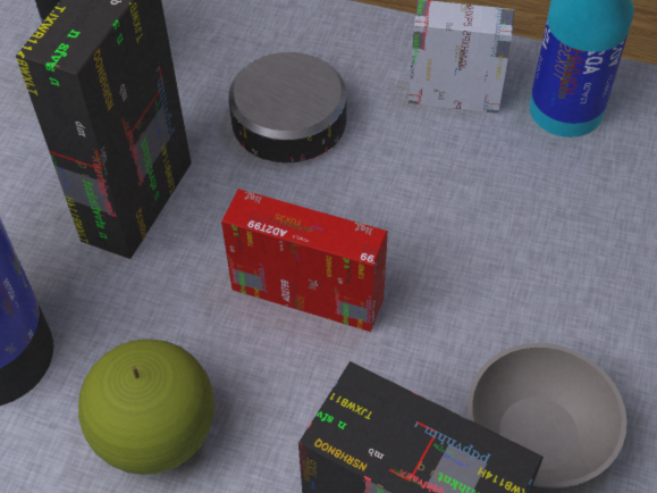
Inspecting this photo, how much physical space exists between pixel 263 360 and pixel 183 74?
261 millimetres

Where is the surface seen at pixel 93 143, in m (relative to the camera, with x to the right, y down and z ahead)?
(-0.138, -0.060, 0.618)

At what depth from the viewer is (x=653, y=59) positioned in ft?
6.157

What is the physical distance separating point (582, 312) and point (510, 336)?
0.052 meters

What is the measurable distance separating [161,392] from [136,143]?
17.2 centimetres

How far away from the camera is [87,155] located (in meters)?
0.630

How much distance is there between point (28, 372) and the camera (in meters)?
0.646

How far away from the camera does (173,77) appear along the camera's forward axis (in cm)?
68.6

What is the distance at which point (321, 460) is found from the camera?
1.795ft

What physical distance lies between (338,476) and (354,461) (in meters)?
0.018

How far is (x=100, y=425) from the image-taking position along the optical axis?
579 millimetres

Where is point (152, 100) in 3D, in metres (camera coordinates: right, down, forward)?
(-0.111, -0.092, 0.668)

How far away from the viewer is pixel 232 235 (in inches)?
25.38

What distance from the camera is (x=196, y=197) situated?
745 millimetres

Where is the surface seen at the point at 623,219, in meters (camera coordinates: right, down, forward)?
(0.204, -0.018, 0.729)

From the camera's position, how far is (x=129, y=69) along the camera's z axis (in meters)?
0.626

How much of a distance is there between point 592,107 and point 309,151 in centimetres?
20.4
